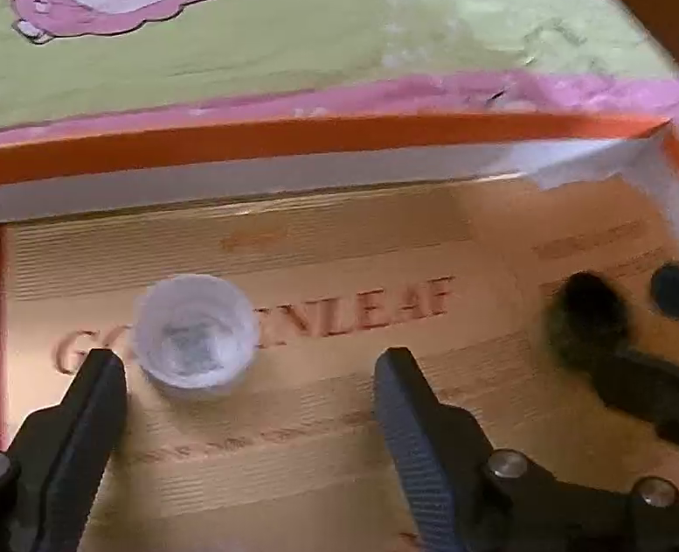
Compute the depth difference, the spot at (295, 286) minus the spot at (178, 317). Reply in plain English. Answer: The offset in depth of the spot at (295, 286) relative to the spot at (178, 317) is 23 mm.
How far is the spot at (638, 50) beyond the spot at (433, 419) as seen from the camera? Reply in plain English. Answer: The depth of the spot at (638, 50) exceeds that of the spot at (433, 419) by 213 mm.
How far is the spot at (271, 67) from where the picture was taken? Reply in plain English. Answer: From where the picture was taken, the spot at (271, 67) is about 197 mm away.
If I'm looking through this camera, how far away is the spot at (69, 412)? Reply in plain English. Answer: From the lens, the spot at (69, 412) is about 88 mm away.
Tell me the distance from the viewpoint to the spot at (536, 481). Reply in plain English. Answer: The spot at (536, 481) is at a depth of 79 mm.
